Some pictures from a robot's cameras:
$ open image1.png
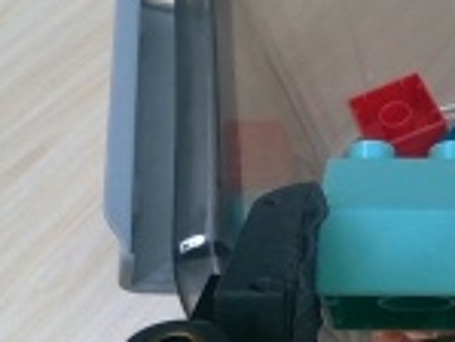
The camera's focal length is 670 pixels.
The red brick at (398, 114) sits 26 centimetres from the camera.
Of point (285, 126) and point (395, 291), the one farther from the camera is point (285, 126).
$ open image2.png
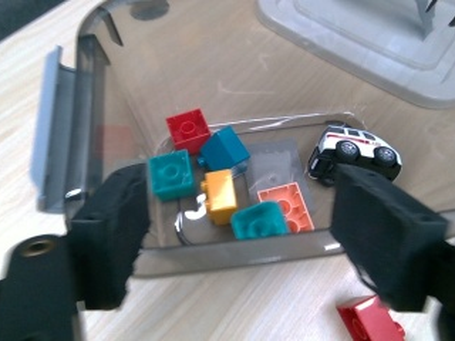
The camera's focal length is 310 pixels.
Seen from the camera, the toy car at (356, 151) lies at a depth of 23 centimetres.
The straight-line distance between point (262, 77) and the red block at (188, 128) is 11 centimetres.
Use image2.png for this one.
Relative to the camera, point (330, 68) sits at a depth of 33 centimetres.
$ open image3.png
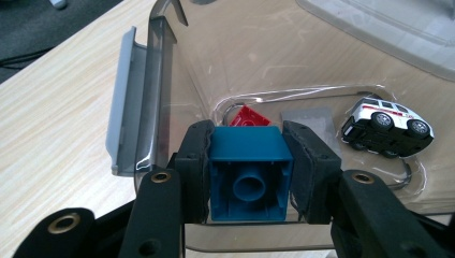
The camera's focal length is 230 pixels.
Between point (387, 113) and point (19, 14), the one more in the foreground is point (387, 113).
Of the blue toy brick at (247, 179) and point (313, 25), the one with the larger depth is point (313, 25).
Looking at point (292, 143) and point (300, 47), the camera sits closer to point (292, 143).
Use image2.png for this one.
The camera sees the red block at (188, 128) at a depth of 26 centimetres.
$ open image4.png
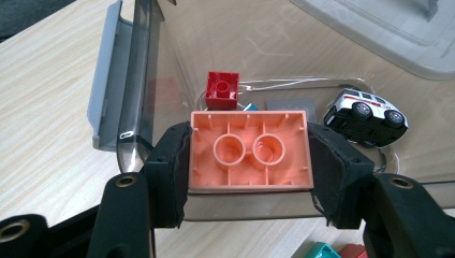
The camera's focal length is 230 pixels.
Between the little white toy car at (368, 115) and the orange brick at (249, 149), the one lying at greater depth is the little white toy car.
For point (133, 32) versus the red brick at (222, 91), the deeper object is the red brick at (222, 91).
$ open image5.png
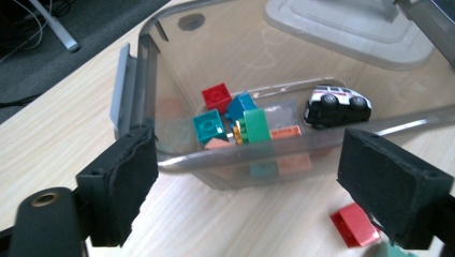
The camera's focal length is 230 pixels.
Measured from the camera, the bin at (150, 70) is 19 centimetres away.
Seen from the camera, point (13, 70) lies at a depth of 142 centimetres.
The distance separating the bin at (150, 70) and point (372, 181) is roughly 17 centimetres.
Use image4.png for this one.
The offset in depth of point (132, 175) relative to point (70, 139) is -17 centimetres.
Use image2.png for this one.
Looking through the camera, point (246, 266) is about 12 centimetres away.
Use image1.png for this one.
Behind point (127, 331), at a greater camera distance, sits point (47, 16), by 11 centimetres.
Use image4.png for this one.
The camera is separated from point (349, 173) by 7 centimetres.
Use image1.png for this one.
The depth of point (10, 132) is 36 centimetres.
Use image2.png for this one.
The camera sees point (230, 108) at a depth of 30 centimetres.
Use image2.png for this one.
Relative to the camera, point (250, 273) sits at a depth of 24 centimetres.
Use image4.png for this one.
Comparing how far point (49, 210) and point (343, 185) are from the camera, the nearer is point (343, 185).
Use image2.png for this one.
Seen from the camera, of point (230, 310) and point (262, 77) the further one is point (262, 77).
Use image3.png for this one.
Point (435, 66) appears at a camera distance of 25 centimetres.
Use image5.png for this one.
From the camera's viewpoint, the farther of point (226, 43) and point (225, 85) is point (225, 85).
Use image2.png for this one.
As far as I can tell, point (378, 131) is 29 centimetres from the camera.
